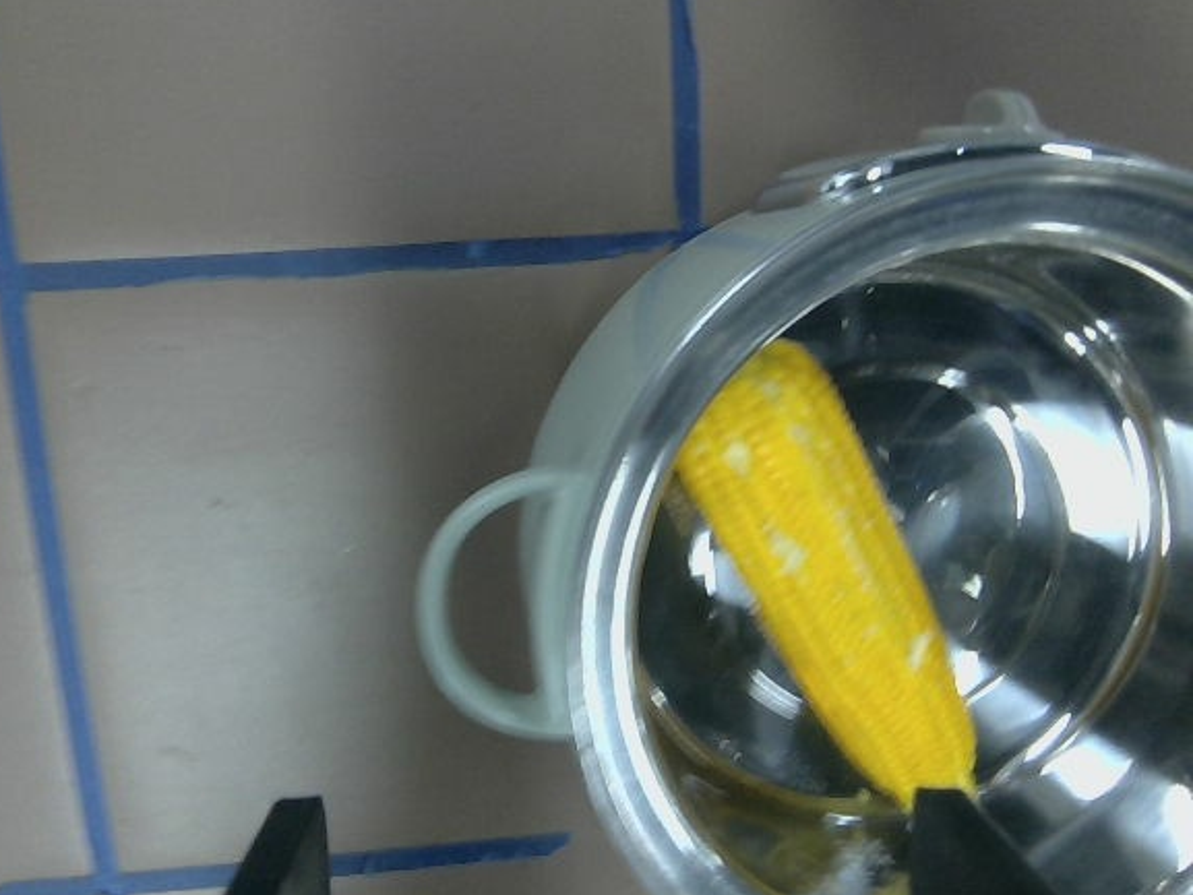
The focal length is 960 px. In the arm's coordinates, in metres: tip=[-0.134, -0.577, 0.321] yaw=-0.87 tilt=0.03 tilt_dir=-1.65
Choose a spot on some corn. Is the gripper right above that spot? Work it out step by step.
Corn: pixel (772, 459)
Where the gripper would land: (576, 629)
Gap right in the image ~ 0.068 m
Gap up in the image ~ 0.038 m
Image right, in the arm's axes = (cos(yaw), sin(yaw)) = (cos(-0.87), sin(-0.87)) = (0.645, -0.764)
Image up, in the arm's axes = (-sin(yaw), cos(yaw)) = (0.764, 0.645)
Move = gap right * image right + gap up * image up = 0.068 * (0.645, -0.764) + 0.038 * (0.764, 0.645) = (0.073, -0.027) m
New position = tip + move = (-0.134, -0.577) + (0.073, -0.027) = (-0.061, -0.604) m
Distance to move = sqrt(0.073**2 + (-0.027)**2) = 0.078 m
Lined up (within 0.02 m)? 0.078 >= 0.02, so no
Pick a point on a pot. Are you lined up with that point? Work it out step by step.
Pot: pixel (983, 282)
Where the gripper would land: (576, 629)
Gap right in the image ~ 0.154 m
Gap up in the image ~ 0.096 m
Image right, in the arm's axes = (cos(yaw), sin(yaw)) = (cos(-0.87), sin(-0.87)) = (0.645, -0.764)
Image up, in the arm's axes = (-sin(yaw), cos(yaw)) = (0.764, 0.645)
Move = gap right * image right + gap up * image up = 0.154 * (0.645, -0.764) + 0.096 * (0.764, 0.645) = (0.173, -0.056) m
New position = tip + move = (-0.134, -0.577) + (0.173, -0.056) = (0.039, -0.633) m
Distance to move = sqrt(0.173**2 + (-0.056)**2) = 0.182 m
Lined up (within 0.02 m)? 0.182 >= 0.02, so no
